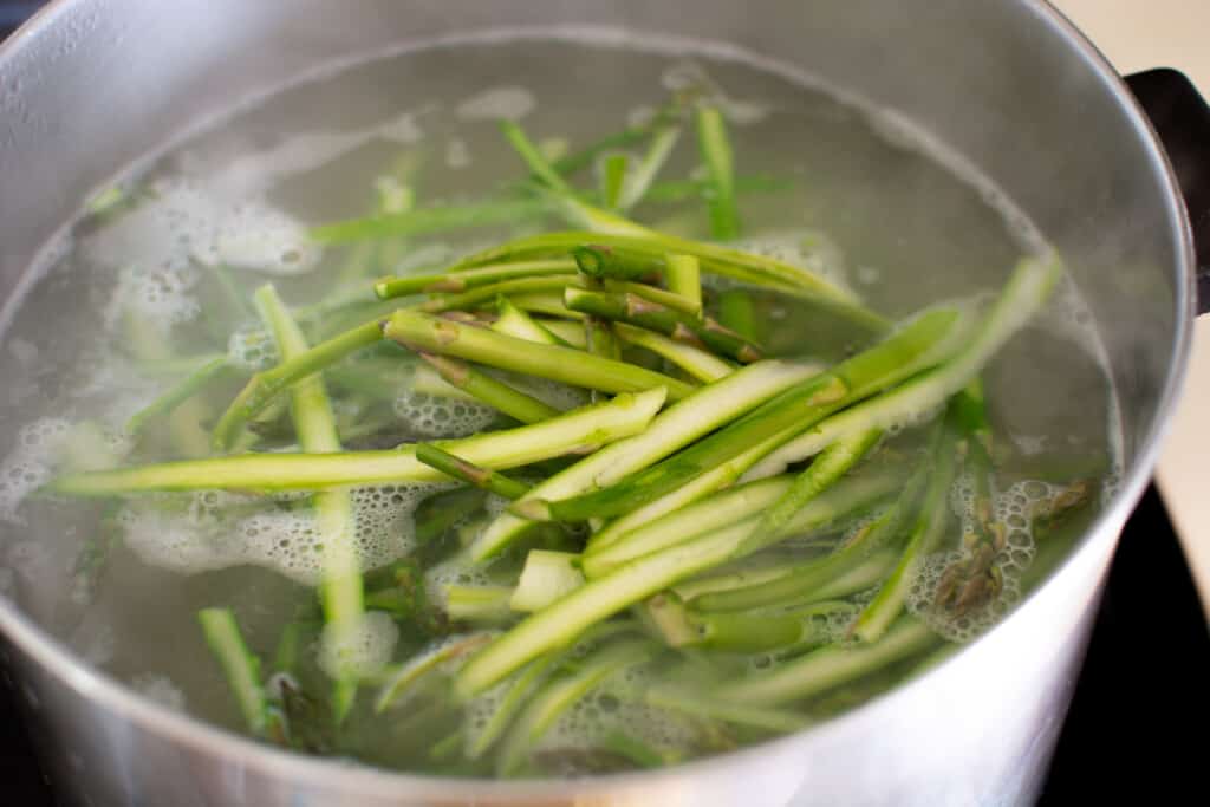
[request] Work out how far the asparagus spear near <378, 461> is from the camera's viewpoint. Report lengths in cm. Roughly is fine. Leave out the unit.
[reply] 39
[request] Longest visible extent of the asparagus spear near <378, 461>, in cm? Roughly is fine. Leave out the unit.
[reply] 13
